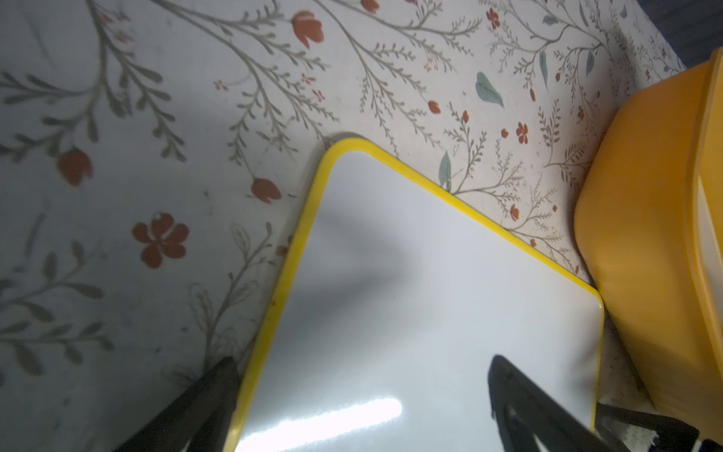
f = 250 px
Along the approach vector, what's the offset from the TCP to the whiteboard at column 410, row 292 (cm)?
Approx. 4.4 cm.
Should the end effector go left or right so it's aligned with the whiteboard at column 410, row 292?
Right.
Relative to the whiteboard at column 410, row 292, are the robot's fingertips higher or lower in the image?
Lower.
